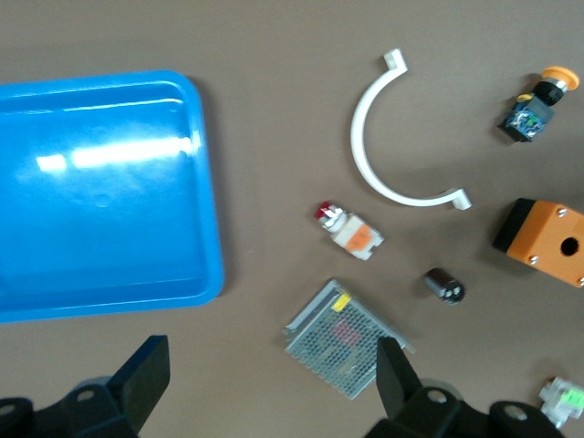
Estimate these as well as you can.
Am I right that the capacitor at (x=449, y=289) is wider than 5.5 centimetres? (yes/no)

no

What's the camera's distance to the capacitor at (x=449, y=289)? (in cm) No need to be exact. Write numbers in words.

forty centimetres

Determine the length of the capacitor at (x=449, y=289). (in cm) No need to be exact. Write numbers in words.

five centimetres

